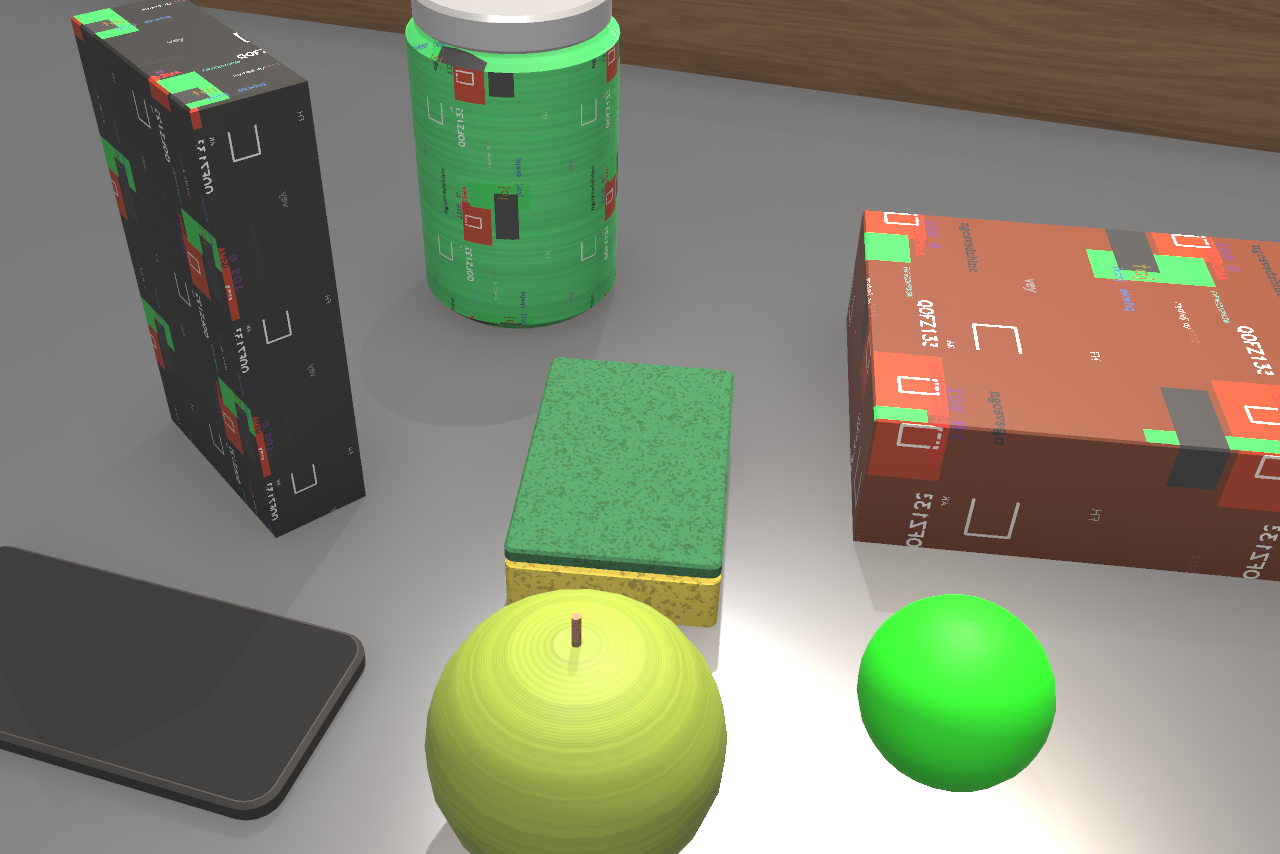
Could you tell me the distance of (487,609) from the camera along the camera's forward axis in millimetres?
438

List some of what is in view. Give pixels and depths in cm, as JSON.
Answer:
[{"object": "box", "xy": [229, 250], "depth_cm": 39.0}, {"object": "ball", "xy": [956, 693], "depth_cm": 35.1}]

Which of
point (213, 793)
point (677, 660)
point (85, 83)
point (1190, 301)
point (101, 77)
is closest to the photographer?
point (677, 660)

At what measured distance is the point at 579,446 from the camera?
46.0 centimetres

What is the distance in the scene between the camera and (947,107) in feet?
2.51

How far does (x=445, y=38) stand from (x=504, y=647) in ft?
0.87

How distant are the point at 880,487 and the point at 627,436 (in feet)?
0.30

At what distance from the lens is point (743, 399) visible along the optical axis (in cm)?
53.5

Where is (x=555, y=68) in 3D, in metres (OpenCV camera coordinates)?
(-0.032, -0.138, 0.495)

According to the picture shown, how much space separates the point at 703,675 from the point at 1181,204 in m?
0.47

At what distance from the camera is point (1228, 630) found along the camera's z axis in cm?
44.0

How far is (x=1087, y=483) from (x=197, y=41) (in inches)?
12.73

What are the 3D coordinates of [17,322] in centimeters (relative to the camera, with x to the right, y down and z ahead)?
(-27.2, -4.6, 56.4)

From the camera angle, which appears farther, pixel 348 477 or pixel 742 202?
pixel 742 202

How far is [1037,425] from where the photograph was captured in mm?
433

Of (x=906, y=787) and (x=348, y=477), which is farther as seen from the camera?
(x=348, y=477)

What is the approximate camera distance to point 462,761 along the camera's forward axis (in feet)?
1.05

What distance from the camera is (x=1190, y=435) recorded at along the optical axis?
0.43 m
